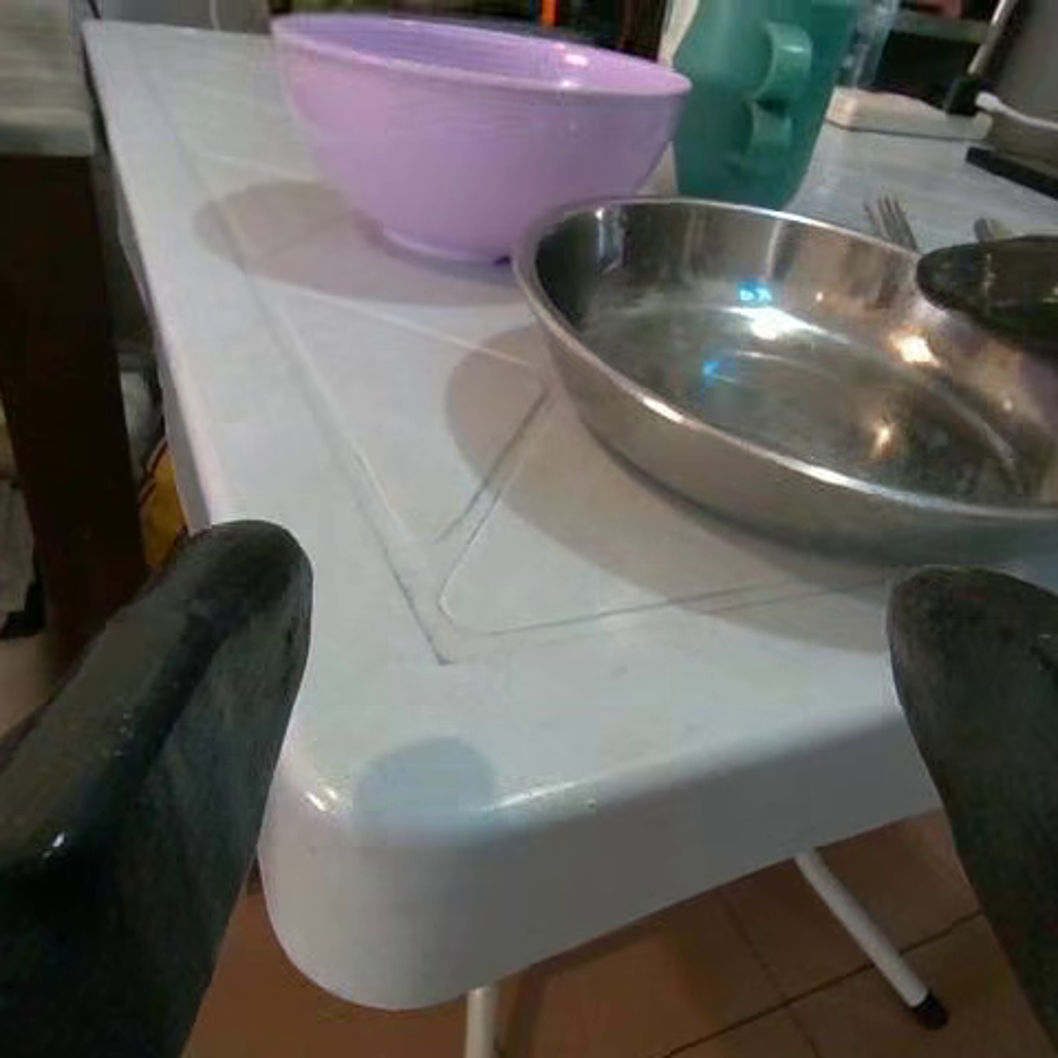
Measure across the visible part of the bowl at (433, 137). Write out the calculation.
True span: about 11.8 cm
Opposite edges: (298, 117), (651, 170)
Span in the image = sqrt((651 - 298)^2 + (170 - 117)^2) = 357 px
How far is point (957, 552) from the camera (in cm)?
18.0
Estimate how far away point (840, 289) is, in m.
0.285
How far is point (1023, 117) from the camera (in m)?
0.793
